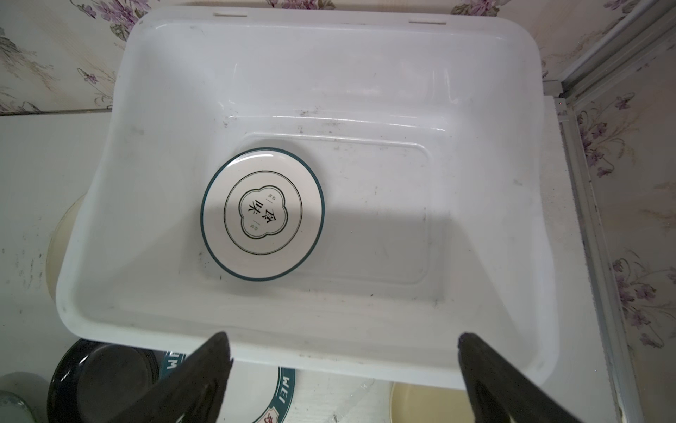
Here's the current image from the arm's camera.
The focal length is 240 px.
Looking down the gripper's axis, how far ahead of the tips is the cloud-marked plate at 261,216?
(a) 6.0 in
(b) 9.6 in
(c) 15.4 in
(b)
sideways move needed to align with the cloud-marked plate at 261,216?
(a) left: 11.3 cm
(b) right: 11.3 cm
(a)
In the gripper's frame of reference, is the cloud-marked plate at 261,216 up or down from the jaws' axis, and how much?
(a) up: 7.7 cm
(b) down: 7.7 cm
(b)
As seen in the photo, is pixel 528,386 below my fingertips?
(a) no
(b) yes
(b)
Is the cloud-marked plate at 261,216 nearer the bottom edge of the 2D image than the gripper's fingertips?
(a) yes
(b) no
(b)
